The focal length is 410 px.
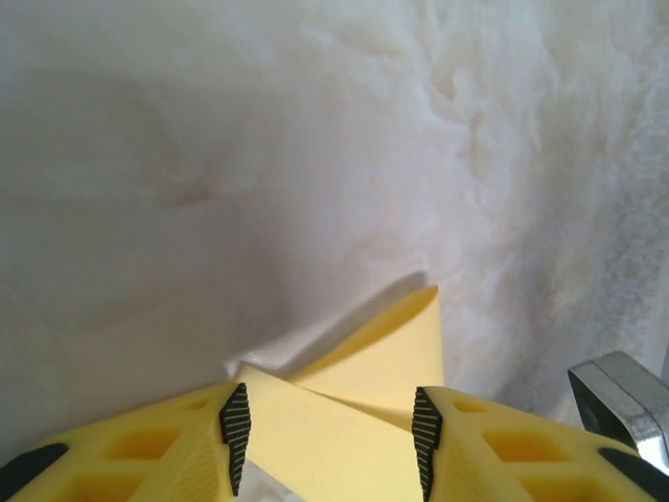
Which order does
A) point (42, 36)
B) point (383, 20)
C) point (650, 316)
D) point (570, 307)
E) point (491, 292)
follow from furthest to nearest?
1. point (650, 316)
2. point (570, 307)
3. point (491, 292)
4. point (383, 20)
5. point (42, 36)

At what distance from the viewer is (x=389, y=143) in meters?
0.113

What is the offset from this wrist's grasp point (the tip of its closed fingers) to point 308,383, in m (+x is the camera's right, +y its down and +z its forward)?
(-0.006, -0.001, 0.014)

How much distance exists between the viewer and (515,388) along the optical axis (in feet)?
0.682

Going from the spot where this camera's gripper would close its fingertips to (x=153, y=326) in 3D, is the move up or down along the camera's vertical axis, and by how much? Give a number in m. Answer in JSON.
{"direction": "up", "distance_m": 0.020}

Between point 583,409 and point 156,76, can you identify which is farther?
point 583,409

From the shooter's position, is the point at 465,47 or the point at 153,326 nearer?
the point at 153,326

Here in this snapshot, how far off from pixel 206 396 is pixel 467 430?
5.0 cm

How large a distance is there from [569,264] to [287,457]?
0.192 meters

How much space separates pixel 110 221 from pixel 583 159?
0.226 meters

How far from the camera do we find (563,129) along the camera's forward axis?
0.188 metres

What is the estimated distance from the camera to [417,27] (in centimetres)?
11.2

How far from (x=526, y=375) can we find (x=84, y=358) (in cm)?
21.0

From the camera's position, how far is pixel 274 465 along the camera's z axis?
0.107 metres

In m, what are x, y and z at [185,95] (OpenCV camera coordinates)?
(-0.026, -0.029, 0.075)

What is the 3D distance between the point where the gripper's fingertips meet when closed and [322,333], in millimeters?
21

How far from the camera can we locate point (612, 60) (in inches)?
8.33

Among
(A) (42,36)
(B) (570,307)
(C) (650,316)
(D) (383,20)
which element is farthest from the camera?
(C) (650,316)

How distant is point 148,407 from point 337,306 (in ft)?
0.170

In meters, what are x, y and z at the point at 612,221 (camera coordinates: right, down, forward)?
(0.185, -0.022, 0.265)

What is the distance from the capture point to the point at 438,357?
0.145 metres

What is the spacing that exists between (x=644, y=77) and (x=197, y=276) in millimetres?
305

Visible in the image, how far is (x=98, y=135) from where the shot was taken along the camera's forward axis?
0.221ft

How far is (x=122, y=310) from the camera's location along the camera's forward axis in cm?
7.5

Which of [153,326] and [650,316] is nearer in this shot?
[153,326]

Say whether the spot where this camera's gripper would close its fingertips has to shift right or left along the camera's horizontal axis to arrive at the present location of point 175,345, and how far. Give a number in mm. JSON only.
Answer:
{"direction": "left", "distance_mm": 32}

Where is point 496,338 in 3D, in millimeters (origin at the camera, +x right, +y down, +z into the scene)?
(75, 37, 182)
